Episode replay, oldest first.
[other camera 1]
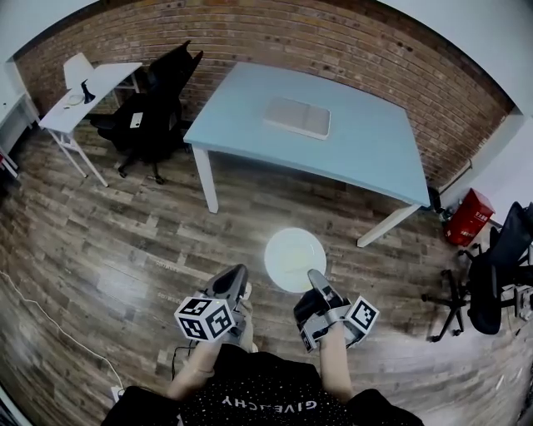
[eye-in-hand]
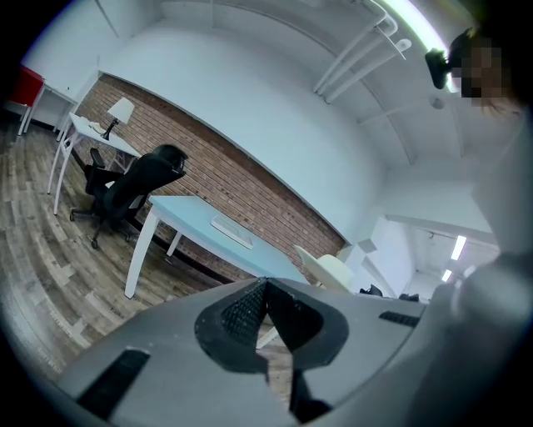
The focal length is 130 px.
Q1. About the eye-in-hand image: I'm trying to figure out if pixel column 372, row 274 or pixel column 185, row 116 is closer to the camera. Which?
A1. pixel column 185, row 116

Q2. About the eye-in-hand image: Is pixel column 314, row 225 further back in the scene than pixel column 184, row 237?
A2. yes

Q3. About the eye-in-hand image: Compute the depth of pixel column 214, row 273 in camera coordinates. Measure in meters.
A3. 1.44 m

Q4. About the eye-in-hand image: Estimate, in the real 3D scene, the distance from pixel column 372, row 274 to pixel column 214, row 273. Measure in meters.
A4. 3.24 m

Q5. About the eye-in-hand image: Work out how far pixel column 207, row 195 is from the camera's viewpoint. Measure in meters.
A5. 1.31 m

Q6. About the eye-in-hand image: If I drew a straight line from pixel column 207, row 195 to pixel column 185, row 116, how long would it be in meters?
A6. 1.02 m

